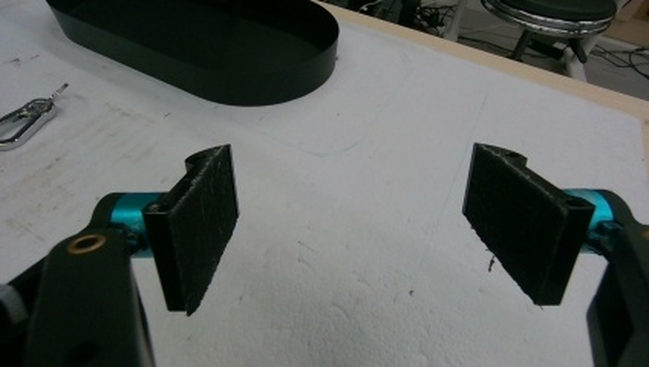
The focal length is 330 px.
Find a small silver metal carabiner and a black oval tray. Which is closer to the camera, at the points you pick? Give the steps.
Small silver metal carabiner: at (28, 118), depth ≈ 23.3 cm
Black oval tray: at (244, 52), depth ≈ 31.5 cm
Compare the depths: 23.3 < 31.5
Answer: small silver metal carabiner
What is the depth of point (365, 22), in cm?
40.3
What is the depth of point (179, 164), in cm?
22.0
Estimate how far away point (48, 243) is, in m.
0.177
